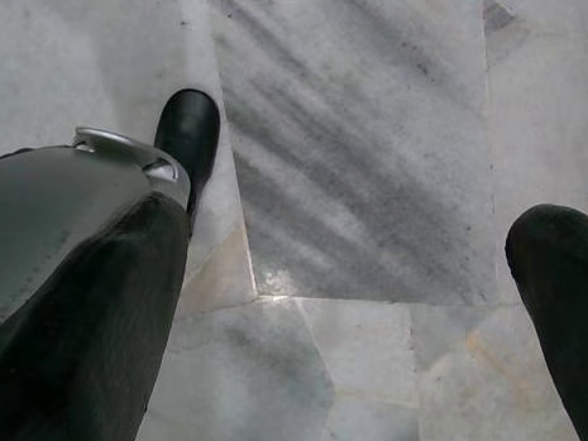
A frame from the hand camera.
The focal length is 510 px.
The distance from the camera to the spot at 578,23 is 0.60 m.
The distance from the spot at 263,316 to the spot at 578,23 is 0.52 m.
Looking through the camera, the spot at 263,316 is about 0.65 m away.
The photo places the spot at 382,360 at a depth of 0.68 m.
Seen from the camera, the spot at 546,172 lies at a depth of 0.64 m.
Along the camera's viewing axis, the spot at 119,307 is 0.07 m out.
